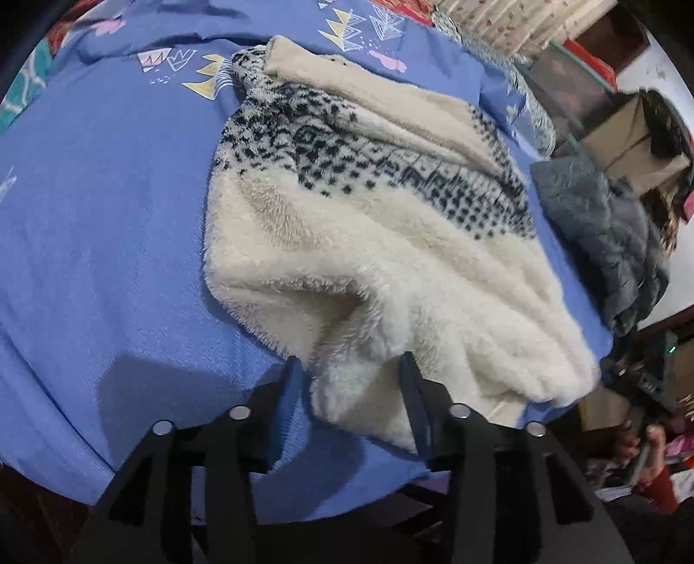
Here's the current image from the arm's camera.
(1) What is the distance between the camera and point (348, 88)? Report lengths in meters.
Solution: 0.206 m
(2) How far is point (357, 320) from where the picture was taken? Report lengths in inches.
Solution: 4.9 in
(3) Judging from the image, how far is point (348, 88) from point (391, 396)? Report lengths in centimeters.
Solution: 26.9 cm
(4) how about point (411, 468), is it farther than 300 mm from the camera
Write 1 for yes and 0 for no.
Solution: 0
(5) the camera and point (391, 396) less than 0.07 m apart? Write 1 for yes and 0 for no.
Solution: 0
